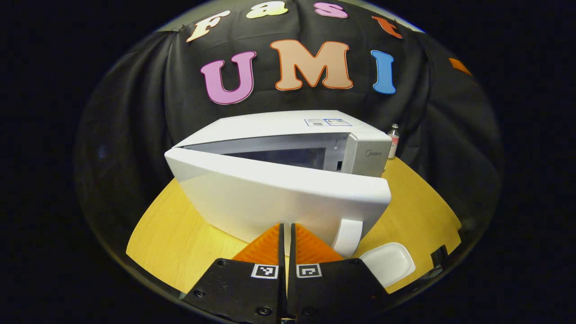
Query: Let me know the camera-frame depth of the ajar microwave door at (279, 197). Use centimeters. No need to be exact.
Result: Its depth is about 13 cm.
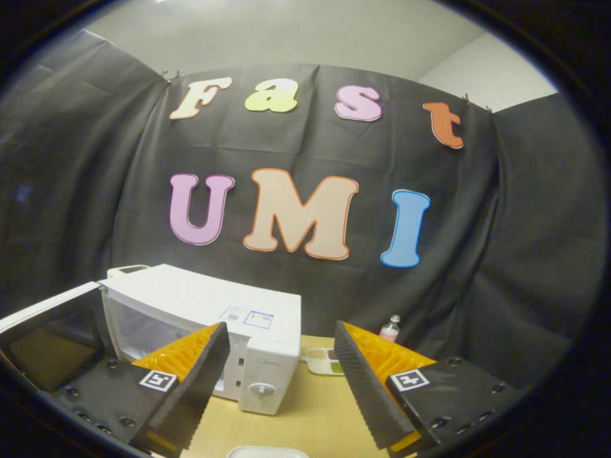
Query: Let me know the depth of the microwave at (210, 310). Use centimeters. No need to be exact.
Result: Its depth is about 35 cm.
